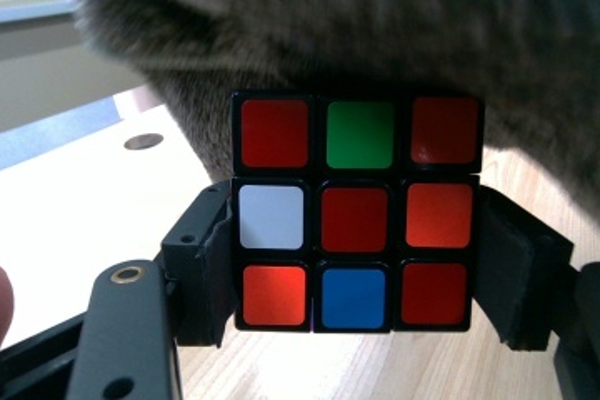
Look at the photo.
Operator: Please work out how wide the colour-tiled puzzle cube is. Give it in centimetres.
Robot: 6.0 centimeters, roughly.
